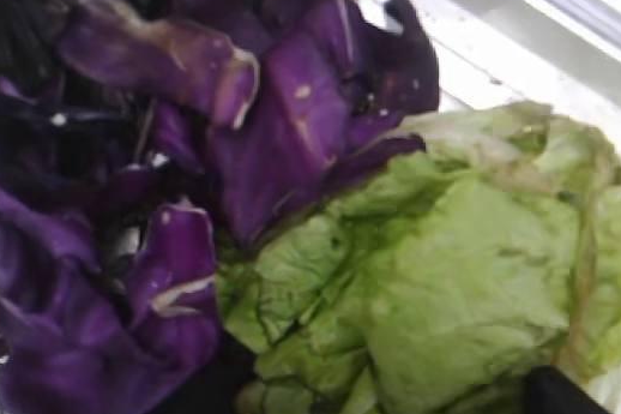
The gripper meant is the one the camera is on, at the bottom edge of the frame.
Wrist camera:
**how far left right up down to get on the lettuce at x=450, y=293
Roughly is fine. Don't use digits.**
Right by twelve millimetres, up by twenty-nine millimetres.

